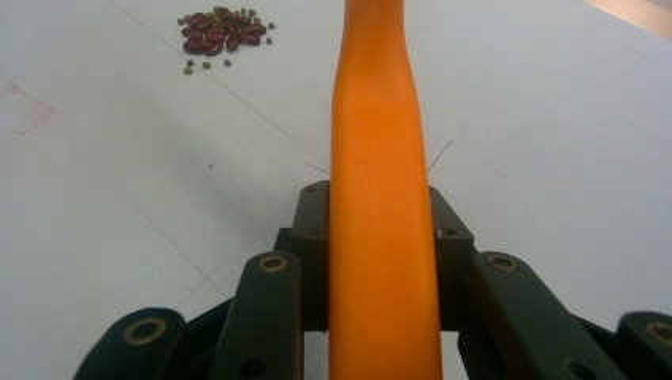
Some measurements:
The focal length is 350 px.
Operator: What's nearer the camera in this picture, the beans @ (x=222, y=32) or the handle @ (x=381, y=119)?
A: the handle
B: the beans
Robot: A
Operator: Need depth of pixel (x=370, y=233) from the camera.
A: 112 millimeters
B: 164 millimeters
C: 77 millimeters
Robot: C
Operator: Distance between the handle @ (x=381, y=119) and the beans @ (x=222, y=32) please
A: 216 millimeters
B: 133 millimeters
C: 349 millimeters
Robot: A
Operator: What's the depth to pixel (x=236, y=97)?
A: 65 millimeters
B: 230 millimeters
C: 122 millimeters
D: 434 millimeters
Robot: B
Operator: From where the camera is, is pixel (x=390, y=227) the more distant one compared to pixel (x=138, y=108)?
A: Yes
B: No
Robot: B
Operator: Estimate how far pixel (x=474, y=355) lies from pixel (x=138, y=108) in the physical scene.
A: 501 millimeters
B: 231 millimeters
C: 1085 millimeters
Robot: B
Operator: What is the distance between the camera and pixel (x=644, y=217)?
A: 66 millimeters
B: 210 millimeters
C: 97 millimeters
D: 143 millimeters
Robot: B
